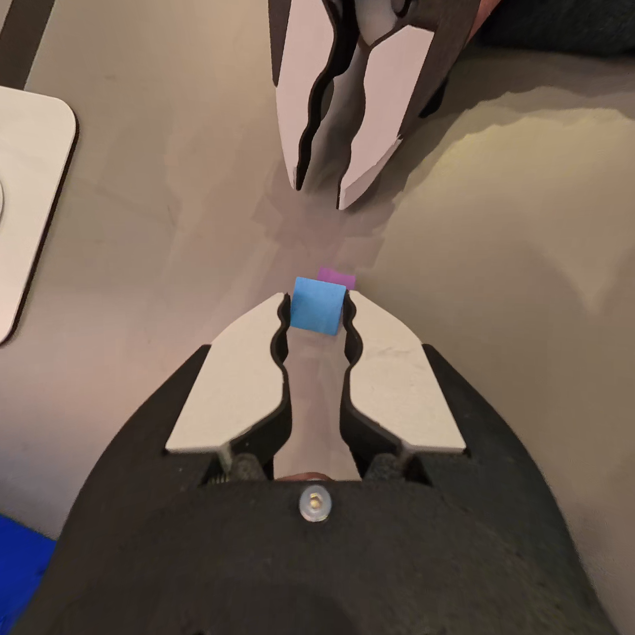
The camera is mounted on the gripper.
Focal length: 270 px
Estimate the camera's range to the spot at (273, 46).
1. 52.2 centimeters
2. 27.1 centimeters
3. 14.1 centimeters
3
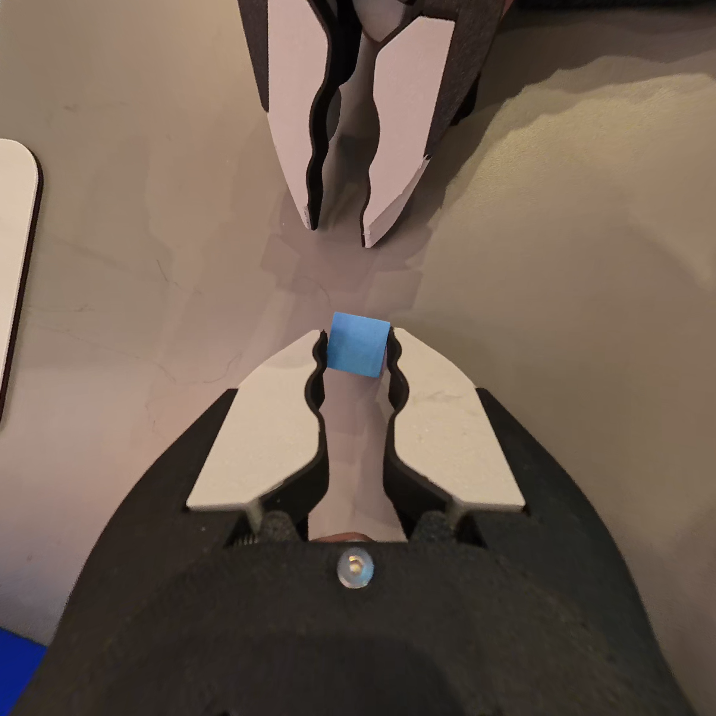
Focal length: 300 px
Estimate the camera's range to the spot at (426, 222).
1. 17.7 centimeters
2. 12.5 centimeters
1
